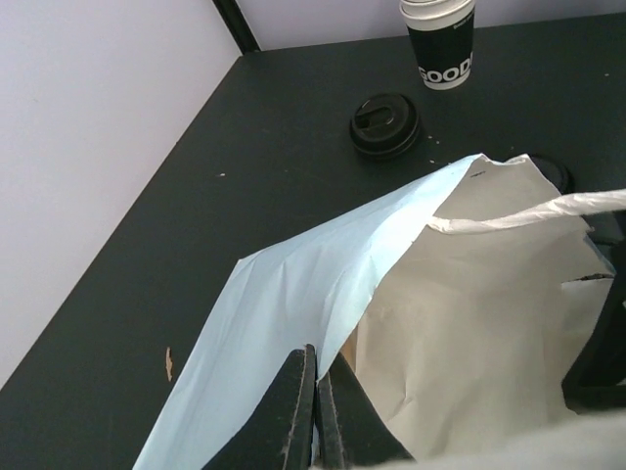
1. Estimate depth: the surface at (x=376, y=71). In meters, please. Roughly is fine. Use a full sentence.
The camera is separated from the surface at (x=376, y=71) by 0.59 m.
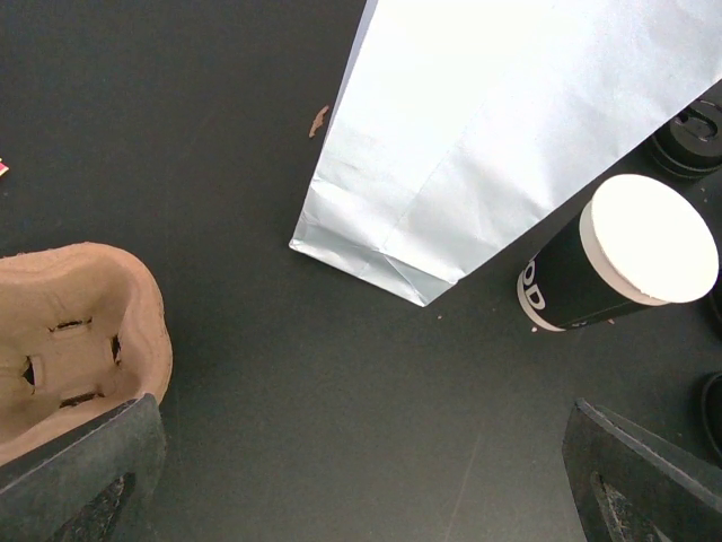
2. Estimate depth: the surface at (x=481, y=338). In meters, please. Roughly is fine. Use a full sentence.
The camera is separated from the surface at (x=481, y=338) by 0.33 m.
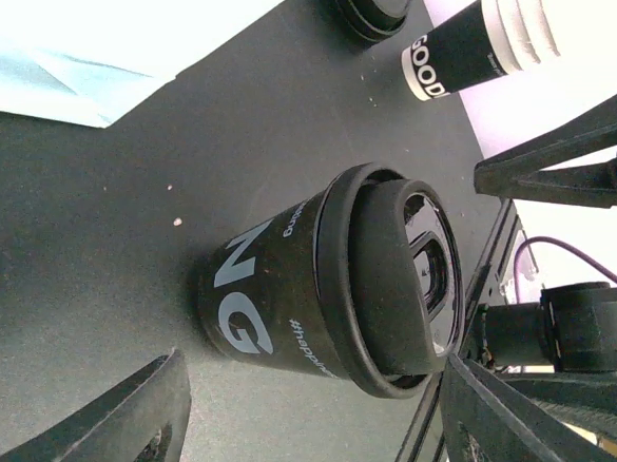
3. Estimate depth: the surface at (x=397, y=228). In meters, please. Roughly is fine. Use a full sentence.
The camera is separated from the surface at (x=397, y=228) by 0.13 m.
